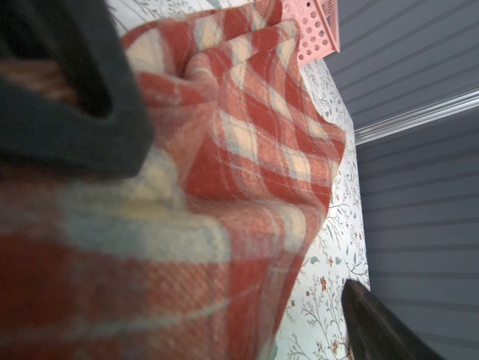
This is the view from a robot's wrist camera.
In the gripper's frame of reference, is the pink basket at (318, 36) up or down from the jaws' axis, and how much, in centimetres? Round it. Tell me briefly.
Shift 13 centimeters up to line up.
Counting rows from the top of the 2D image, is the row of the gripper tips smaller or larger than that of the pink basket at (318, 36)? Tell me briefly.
The row number is larger for the gripper tips.
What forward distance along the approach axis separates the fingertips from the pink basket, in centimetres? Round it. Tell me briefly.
About 34 centimeters.
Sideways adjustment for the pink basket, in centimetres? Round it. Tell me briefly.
About 8 centimeters right.
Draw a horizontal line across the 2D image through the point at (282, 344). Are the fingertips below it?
No.
